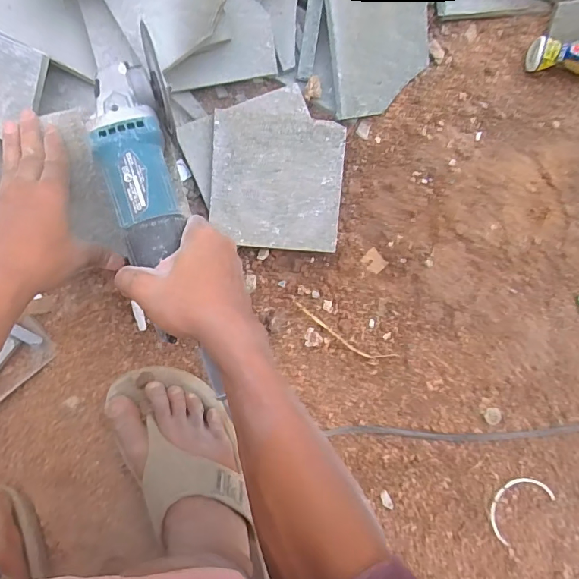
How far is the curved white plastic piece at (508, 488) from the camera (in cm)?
53.2
